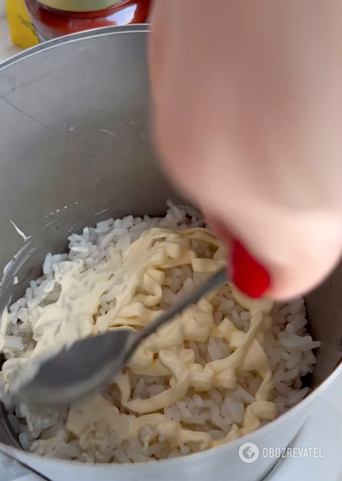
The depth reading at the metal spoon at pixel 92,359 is 38.1 centimeters.
